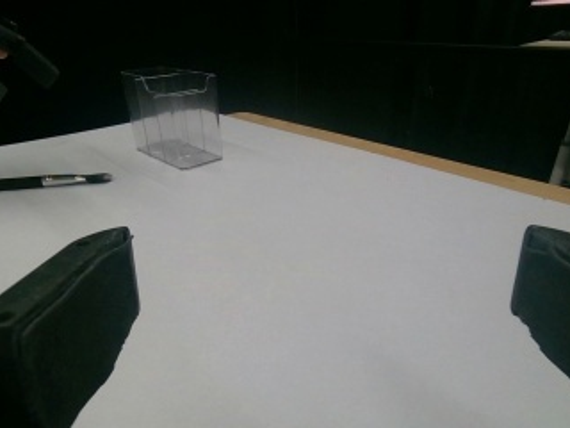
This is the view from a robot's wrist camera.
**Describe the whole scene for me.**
A white-covered table with a tan edge sits against a dark background. A clear plastic container stands near the back, and a brush with a black handle and metal ferrule pokes in from the left. Two dark gripper fingers are visible at the lower left and right, with nothing between them.

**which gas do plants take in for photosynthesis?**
Carbon dioxide

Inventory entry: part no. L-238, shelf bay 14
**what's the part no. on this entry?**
The part number is L-238.

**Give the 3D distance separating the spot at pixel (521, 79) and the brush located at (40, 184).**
79.0 inches.

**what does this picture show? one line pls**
A gripper's view of a white tabletop with a clear open container and a dark-handled brush on it.

